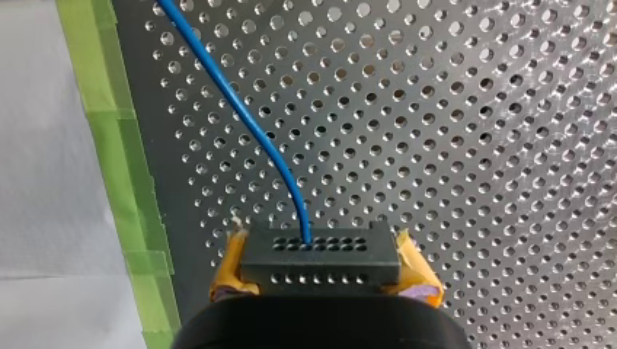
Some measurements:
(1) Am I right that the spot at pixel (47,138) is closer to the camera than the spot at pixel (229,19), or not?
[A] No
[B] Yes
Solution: A
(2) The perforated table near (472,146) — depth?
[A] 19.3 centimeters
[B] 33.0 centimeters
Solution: B
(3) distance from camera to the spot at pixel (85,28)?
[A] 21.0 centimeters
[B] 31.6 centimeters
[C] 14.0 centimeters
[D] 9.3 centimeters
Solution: B
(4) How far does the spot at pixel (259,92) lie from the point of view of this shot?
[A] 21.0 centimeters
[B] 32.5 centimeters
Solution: B
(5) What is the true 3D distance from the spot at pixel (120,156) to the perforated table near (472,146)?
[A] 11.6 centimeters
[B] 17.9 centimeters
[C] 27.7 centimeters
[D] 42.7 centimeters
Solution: C
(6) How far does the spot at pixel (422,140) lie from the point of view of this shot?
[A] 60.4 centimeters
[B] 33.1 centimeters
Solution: B
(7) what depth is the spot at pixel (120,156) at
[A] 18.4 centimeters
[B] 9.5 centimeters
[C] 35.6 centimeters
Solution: C
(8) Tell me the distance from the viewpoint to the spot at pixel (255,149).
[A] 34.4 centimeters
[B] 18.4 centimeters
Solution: A
